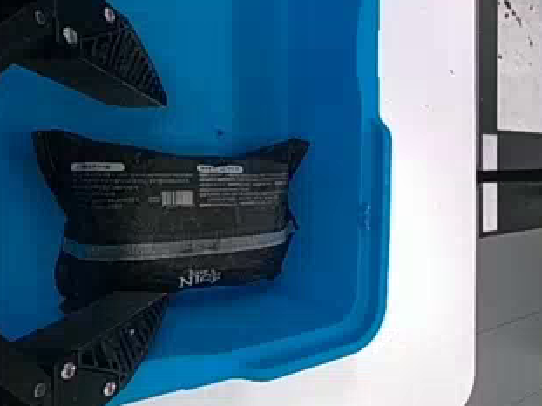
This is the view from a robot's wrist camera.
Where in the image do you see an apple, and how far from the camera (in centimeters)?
I can't find the apple in this picture.
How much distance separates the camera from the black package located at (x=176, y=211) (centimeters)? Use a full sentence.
Along the camera's viewing axis, the black package located at (x=176, y=211) is 18.6 cm out.
